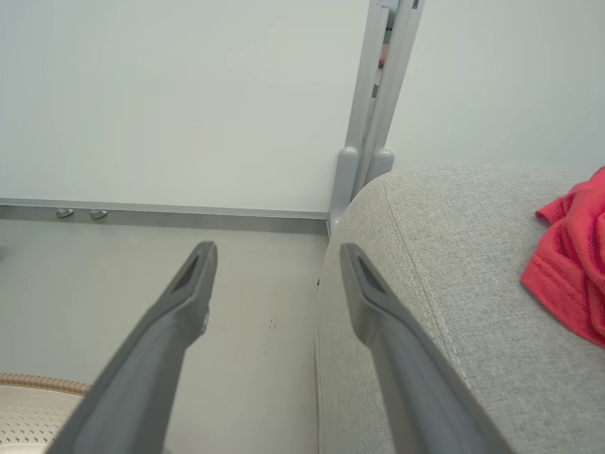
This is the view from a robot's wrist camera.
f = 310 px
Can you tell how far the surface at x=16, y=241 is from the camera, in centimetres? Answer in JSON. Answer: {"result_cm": 62.5}
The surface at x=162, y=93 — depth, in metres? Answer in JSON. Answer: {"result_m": 0.516}
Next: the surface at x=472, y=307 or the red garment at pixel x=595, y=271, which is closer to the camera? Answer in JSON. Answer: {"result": "red garment at pixel x=595, y=271"}
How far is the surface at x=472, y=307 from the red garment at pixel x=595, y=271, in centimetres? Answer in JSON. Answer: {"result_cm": 5.9}
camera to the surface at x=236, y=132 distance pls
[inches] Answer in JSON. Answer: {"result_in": 22.4}
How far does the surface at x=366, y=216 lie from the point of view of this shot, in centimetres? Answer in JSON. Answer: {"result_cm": 30.8}
